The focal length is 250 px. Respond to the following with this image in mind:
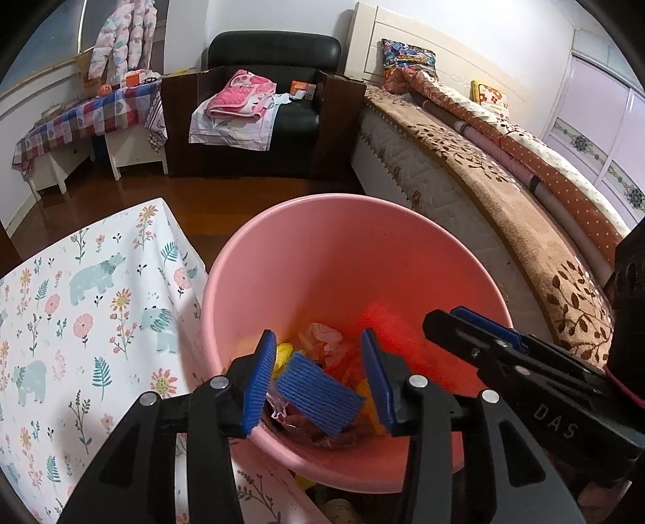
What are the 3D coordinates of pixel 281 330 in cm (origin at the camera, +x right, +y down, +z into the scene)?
(-4.9, 7.2, 30.8)

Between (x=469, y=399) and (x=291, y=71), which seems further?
(x=291, y=71)

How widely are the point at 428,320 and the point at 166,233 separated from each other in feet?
0.75

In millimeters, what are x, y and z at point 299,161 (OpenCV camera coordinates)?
(-98, -528, 1088)

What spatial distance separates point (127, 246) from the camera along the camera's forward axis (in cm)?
17.5

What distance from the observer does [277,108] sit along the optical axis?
0.90 m

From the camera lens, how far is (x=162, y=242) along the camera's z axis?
19.2 centimetres

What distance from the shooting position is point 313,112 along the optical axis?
0.95m

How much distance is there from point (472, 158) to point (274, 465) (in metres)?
0.73

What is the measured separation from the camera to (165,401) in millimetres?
67

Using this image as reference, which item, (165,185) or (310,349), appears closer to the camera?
(310,349)

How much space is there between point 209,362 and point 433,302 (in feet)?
0.70

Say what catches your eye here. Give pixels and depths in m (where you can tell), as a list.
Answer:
- blue foam net (319,393)
- pink bucket (323,258): 0.249 m
- wooden floor (121,202): 0.915 m
- bed (504,194): 0.408 m
- floral bear cloth (81,323)

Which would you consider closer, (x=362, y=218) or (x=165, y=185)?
(x=362, y=218)

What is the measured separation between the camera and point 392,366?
0.279 ft

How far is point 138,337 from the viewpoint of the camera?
0.433 ft

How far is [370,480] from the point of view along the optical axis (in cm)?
8.0

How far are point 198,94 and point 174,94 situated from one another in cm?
11.5
